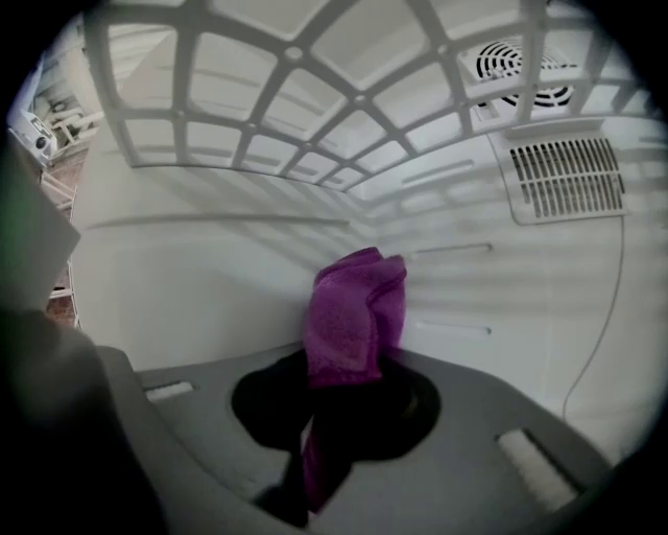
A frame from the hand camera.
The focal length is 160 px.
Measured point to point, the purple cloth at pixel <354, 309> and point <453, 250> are 9 cm apart.
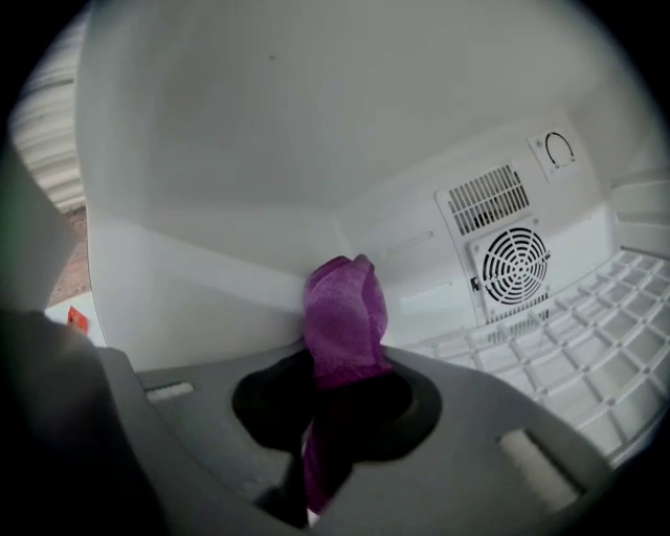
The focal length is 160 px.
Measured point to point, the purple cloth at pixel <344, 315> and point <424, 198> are 13 cm apart.
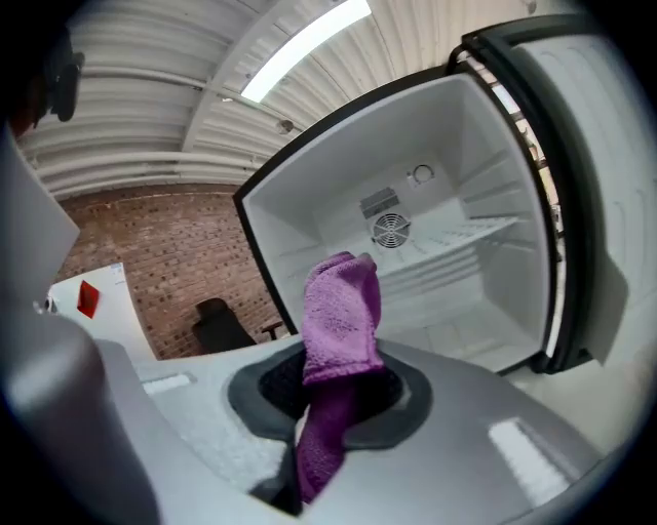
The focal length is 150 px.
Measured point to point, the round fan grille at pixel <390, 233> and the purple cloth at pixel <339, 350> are 30 cm apart.
